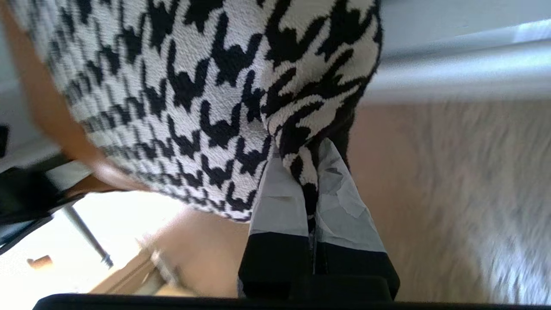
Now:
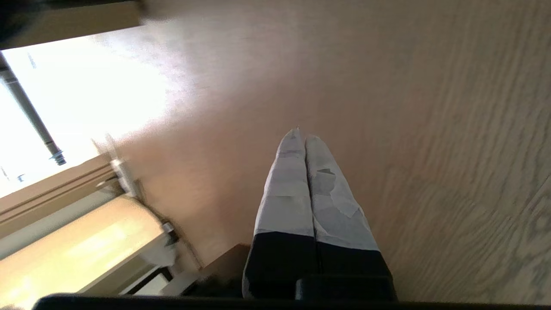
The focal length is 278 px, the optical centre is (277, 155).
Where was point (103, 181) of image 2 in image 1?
[148, 274]
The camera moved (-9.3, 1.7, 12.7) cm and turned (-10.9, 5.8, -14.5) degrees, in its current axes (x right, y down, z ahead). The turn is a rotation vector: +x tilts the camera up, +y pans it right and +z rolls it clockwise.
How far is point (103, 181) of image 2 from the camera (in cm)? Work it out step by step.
Match in image 1: (148, 274)
Lens distortion: small
Without the rotation = (148, 274) rotated by (10.9, -5.8, 14.5) degrees = (100, 182)
Shift in x = 100 - 103 = -3 px, too small to triangulate
Depth ~ 137.1 cm
